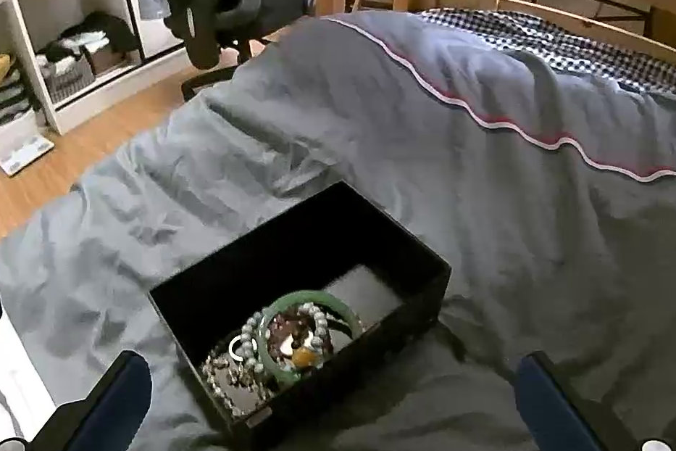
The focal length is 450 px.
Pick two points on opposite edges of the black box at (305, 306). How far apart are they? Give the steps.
True size ≈ 13.0 cm
Endpoints: (252, 231), (358, 381)
Apparent size = √((358 − 252)² + (381 − 231)²) = 184 px
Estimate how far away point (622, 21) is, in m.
1.473
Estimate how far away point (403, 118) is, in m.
0.463
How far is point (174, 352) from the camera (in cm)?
31.5
